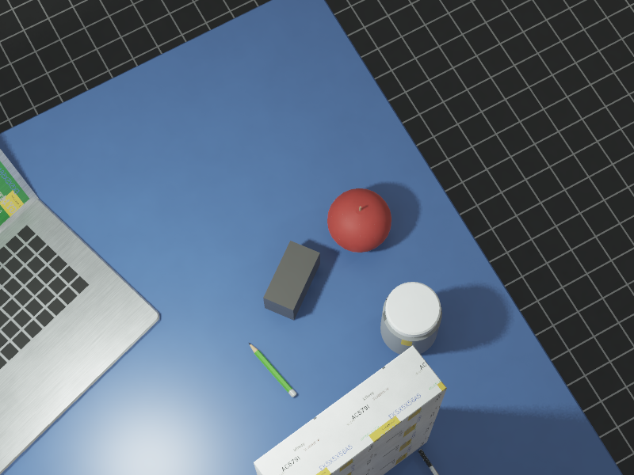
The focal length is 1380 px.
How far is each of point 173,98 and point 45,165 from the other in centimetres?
18.3

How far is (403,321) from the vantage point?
61.40 inches

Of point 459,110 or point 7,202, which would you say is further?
point 459,110

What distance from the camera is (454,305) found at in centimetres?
166.3

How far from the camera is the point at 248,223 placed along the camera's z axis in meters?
1.700

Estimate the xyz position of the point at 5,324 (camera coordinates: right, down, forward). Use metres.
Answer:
(-0.372, 0.105, 1.646)

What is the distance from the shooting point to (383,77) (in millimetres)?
2534

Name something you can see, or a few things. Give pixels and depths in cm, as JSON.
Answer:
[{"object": "block", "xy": [292, 280], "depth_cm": 162.9}, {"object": "jar", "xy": [410, 317], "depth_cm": 156.1}]

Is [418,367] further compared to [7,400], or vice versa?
[7,400]

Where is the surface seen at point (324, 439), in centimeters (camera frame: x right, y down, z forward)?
(0.7, 19.5, 132.6)

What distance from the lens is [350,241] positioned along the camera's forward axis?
1.636 metres

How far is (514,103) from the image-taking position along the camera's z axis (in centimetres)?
251.5

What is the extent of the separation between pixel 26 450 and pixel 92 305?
7.35 inches

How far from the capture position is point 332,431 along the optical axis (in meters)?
1.329

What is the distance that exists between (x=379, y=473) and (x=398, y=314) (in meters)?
0.180

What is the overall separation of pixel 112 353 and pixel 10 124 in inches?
38.96

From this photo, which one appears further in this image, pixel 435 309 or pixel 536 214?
pixel 536 214

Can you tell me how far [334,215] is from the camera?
1.640 meters
